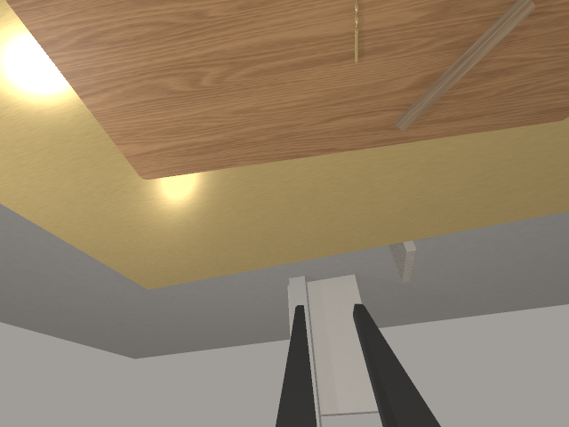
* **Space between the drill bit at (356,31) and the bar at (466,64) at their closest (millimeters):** 108
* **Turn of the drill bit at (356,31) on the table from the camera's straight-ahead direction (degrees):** 10
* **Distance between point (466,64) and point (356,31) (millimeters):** 146
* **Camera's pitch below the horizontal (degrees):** 41
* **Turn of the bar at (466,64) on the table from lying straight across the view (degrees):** 58
